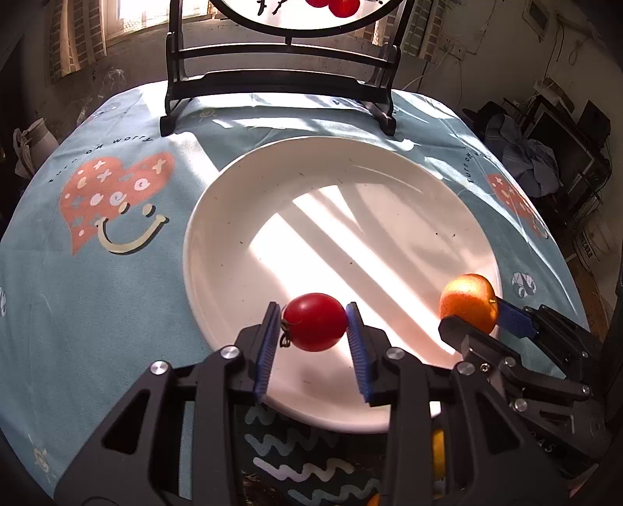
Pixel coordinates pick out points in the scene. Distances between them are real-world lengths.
**Question:** What distance separates the point at (303,416) from the point at (480,162)? Roughly is fine. Tell me briefly.
**Answer:** Just about 46cm.

**Question:** Quick check: how far is the point at (412,218) from the point at (324,278)? Roughly is fine. Answer in a sentence.
**Answer:** The distance is about 12cm.

**Question:** Depth to the point at (480,162), please. Roughly is fine. Tell me briefly.
**Answer:** Estimated at 34cm.

**Question:** Does the point at (412,218) sit beyond the 50cm mark from the camera? Answer yes or no.
**Answer:** no

